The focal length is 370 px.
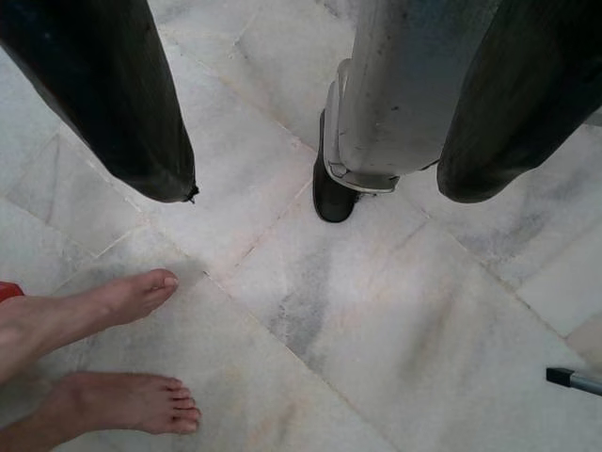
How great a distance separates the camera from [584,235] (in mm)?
628

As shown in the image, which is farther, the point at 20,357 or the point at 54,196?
the point at 54,196

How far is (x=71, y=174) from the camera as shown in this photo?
635 millimetres

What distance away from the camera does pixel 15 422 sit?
1.663 ft

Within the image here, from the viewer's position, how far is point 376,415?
0.620 m

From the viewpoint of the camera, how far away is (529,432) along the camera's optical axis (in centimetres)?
62.0

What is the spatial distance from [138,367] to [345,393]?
34.5 centimetres

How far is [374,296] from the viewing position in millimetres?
623

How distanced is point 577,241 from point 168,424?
732mm

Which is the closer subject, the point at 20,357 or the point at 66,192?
the point at 20,357

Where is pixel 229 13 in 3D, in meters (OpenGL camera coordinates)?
(-0.122, 0.363, -0.627)

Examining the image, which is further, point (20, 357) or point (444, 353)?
point (444, 353)

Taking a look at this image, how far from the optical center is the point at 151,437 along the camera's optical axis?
621 mm

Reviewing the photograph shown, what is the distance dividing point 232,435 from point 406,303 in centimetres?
36.0

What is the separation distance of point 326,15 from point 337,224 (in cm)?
34.9

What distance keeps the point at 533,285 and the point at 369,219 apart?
29.6cm

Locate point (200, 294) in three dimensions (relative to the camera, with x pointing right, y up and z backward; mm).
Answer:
(-167, -104, -623)

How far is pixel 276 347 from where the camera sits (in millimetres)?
623

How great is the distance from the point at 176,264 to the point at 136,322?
117 mm

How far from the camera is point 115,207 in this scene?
0.631 metres

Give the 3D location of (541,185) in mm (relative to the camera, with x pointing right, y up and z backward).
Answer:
(401, 76, -630)
